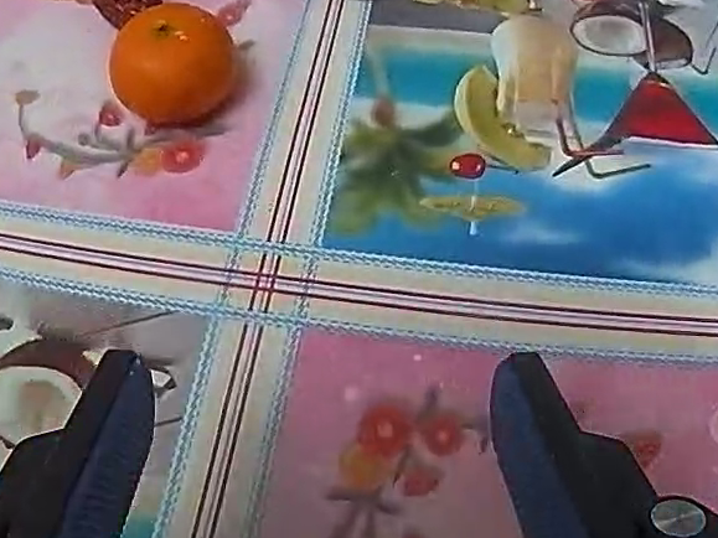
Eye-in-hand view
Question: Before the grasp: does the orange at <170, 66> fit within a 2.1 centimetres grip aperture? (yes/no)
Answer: No.

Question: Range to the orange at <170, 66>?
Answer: Around 7.9 inches.

